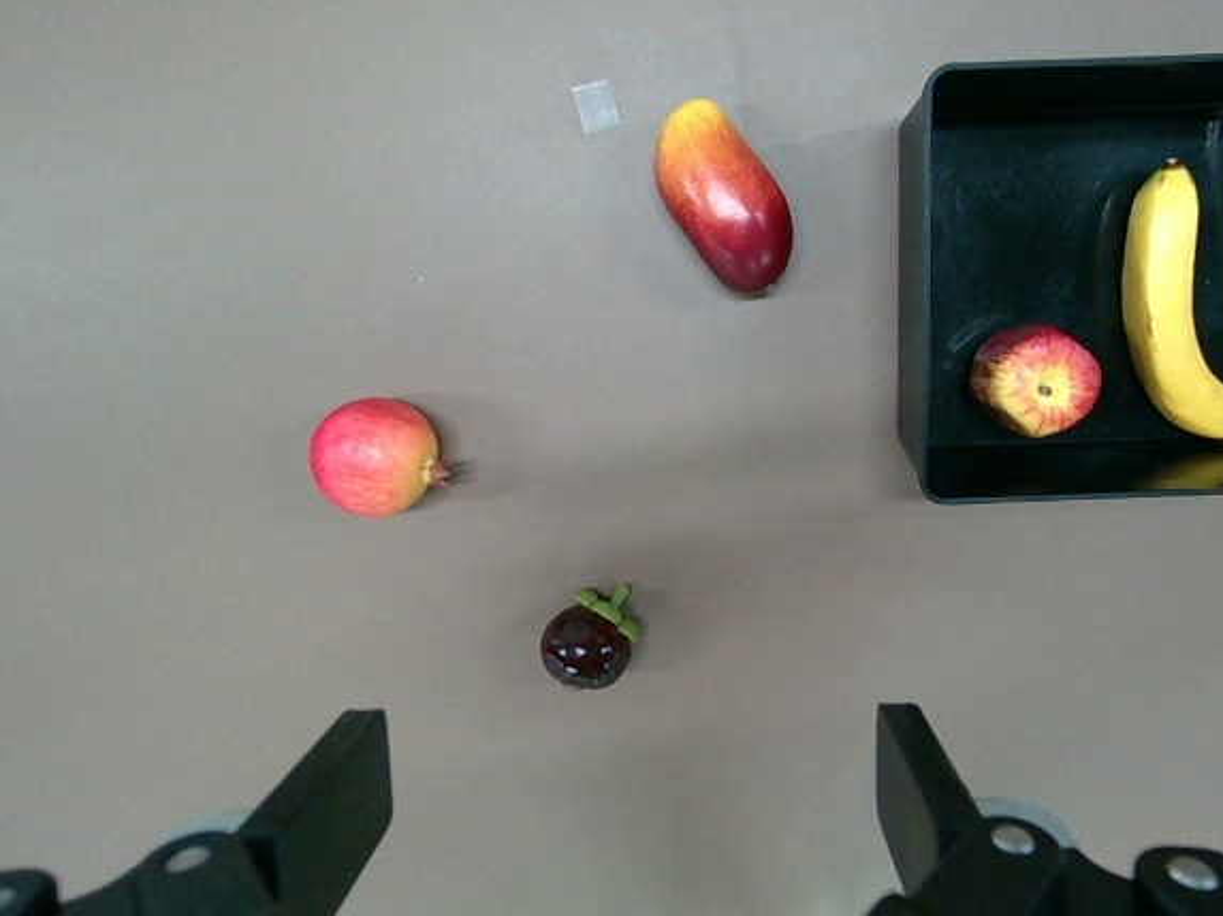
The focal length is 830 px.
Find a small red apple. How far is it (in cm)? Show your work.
Location: (1036, 381)
Edge pixels: (993, 337), (1077, 421)
Span in the image = sqrt((1077 - 993)^2 + (421 - 337)^2) = 119 px
Actual span: about 7.3 cm
Distance = focal length * actual span / span in the image = 830 * 7.3 / 119 = 50.9 cm
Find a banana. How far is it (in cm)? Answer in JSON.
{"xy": [1202, 404], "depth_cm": 53.1}
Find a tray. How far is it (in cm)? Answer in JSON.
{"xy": [1027, 156], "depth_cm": 53.8}
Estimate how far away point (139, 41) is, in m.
0.525
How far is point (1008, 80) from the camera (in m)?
0.451
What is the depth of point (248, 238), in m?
0.549
